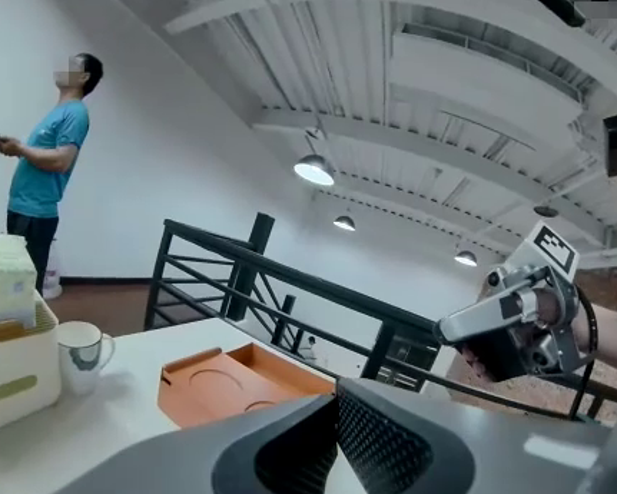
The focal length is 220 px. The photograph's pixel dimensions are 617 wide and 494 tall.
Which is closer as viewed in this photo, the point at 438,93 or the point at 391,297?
the point at 438,93

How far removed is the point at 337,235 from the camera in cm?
407.1

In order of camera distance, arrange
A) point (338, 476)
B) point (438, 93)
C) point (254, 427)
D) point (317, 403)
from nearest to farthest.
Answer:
point (254, 427), point (317, 403), point (338, 476), point (438, 93)

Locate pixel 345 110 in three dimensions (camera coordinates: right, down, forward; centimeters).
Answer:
(42.7, -168.4, 247.7)

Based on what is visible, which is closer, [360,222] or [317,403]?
[317,403]

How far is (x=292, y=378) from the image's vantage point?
0.472 metres

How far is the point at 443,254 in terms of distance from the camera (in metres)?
3.527

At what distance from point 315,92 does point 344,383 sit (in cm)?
293.5

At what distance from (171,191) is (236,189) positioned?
0.977 m

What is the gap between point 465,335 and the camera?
14.2 cm

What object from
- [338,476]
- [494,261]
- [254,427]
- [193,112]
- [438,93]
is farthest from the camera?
[494,261]

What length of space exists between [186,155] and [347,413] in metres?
2.836

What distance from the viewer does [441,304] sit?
3343 mm

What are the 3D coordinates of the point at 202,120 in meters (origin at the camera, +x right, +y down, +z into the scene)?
(-1.239, -1.499, 2.311)

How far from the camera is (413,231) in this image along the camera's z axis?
147.54 inches

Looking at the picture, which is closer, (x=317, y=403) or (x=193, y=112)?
(x=317, y=403)

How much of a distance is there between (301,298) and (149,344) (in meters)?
3.052

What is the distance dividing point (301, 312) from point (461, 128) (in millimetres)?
3257

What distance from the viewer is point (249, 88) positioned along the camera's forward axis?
256.1 cm

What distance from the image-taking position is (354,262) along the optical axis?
3881mm

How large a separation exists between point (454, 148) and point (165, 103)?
3.150 metres

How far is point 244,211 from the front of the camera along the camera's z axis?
3223 mm

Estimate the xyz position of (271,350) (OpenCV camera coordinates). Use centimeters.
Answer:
(-12.5, 33.0, 64.5)
